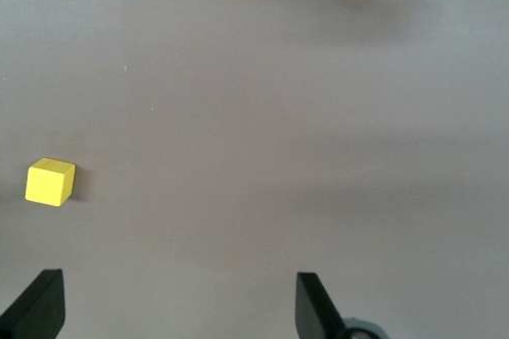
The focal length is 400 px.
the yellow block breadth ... 6 centimetres
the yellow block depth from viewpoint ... 54 centimetres
